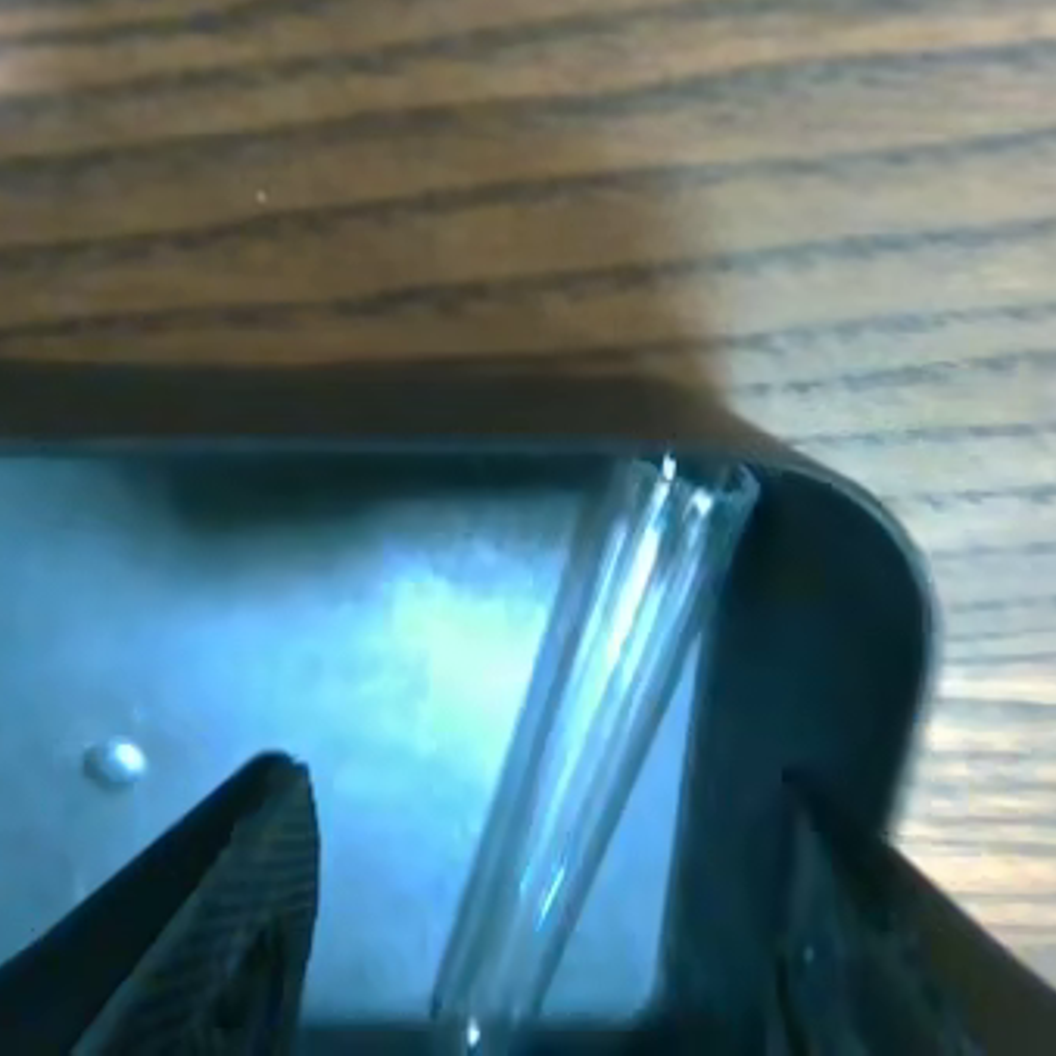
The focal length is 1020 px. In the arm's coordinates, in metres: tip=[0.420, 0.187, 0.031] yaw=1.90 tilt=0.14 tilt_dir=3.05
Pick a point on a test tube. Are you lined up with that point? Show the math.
Test tube: at (668, 512)
Going straight down, the gripper lands at: (517, 629)
Gap right in the picture ≈ 0.018 m
Gap up in the picture ≈ 0.017 m
Picture right, in the arm's axes = (cos(yaw), sin(yaw)) = (cos(1.90), sin(1.90)) = (-0.323, 0.946)
Picture up, in the arm's axes = (-sin(yaw), cos(yaw)) = (-0.946, -0.323)
Move = gap right × picture right + gap up × picture up = 0.018 × (-0.323, 0.946) + 0.017 × (-0.946, -0.323) = (-0.022, 0.012) m
New position = tip + move = (0.420, 0.187) + (-0.022, 0.012) = (0.398, 0.199) m
Distance to move = √((-0.022)² + 0.012²) = 0.025 m
Lined up (within 0.02 m)? 0.025 ≥ 0.02, so no
